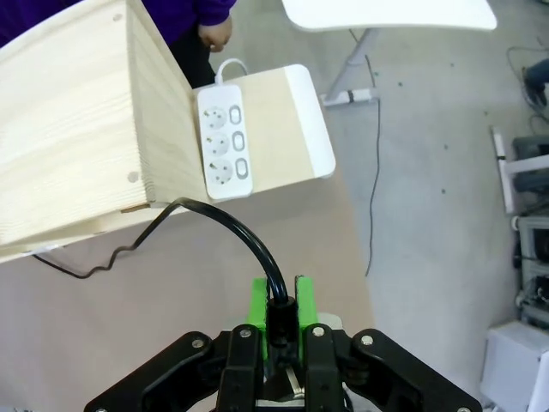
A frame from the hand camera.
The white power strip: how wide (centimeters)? ~6.8 centimetres.
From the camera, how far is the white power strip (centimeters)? ~44.9 centimetres.
